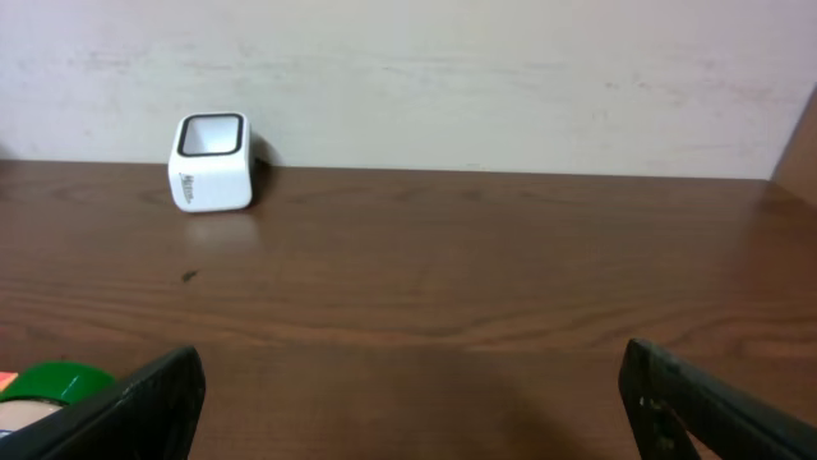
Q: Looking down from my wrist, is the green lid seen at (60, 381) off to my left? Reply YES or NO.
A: YES
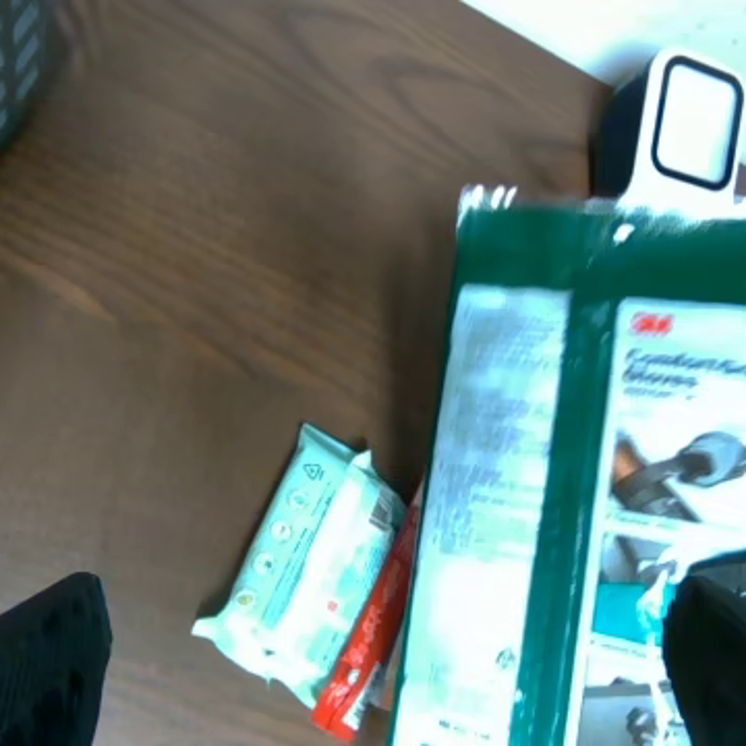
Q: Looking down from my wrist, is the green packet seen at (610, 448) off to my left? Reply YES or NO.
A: NO
